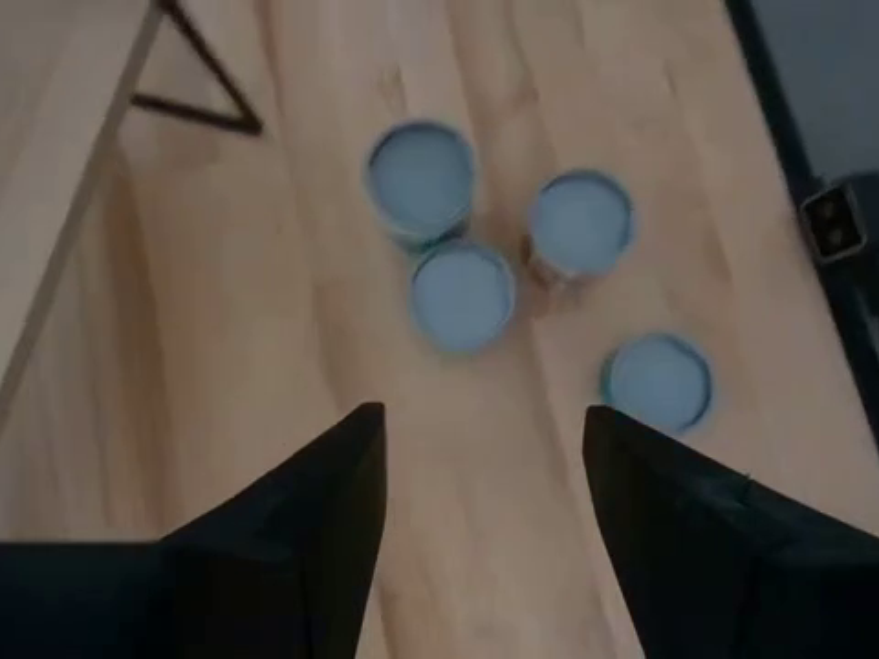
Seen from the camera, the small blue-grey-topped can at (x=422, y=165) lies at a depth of 0.34 meters.
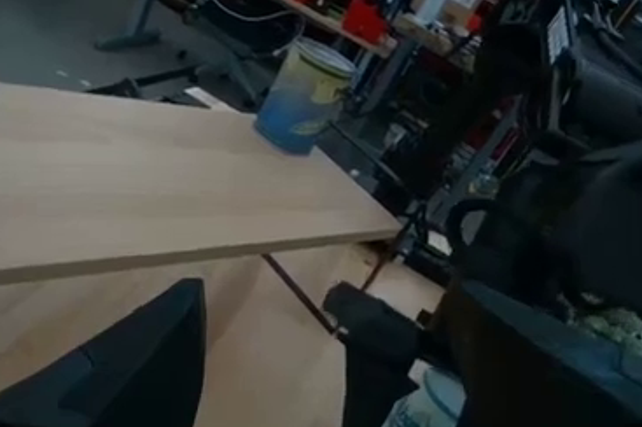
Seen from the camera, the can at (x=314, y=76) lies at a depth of 0.52 meters.
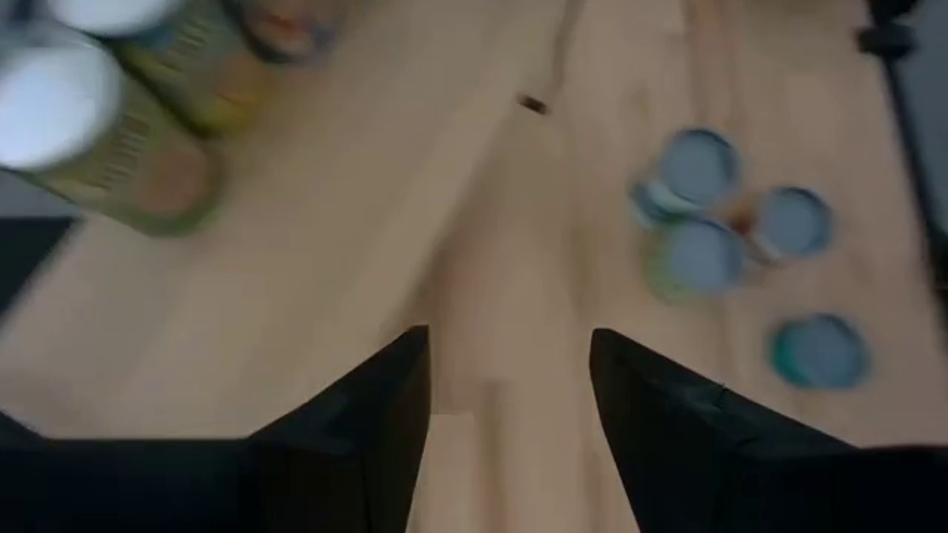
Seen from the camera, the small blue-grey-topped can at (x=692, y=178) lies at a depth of 0.38 meters.
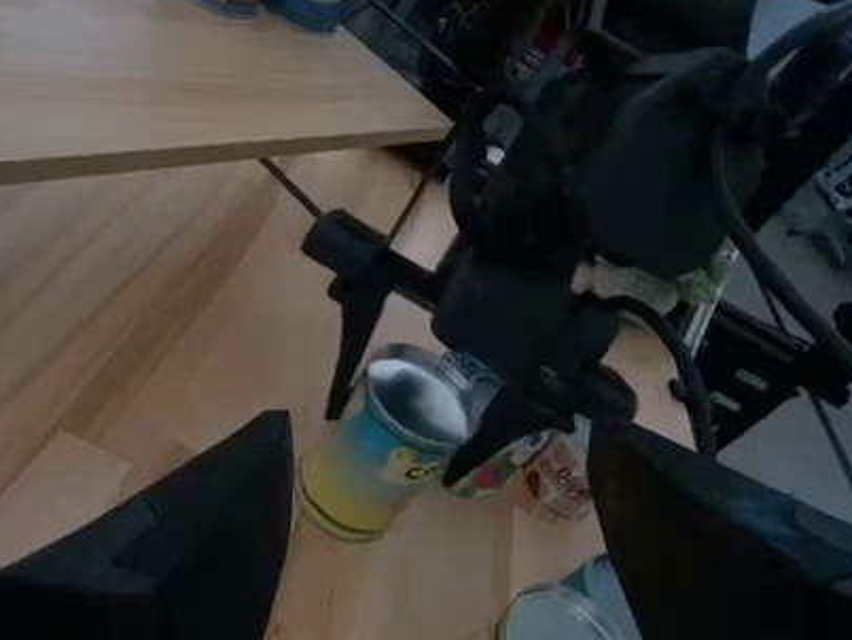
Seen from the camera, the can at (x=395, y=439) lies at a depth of 0.35 meters.
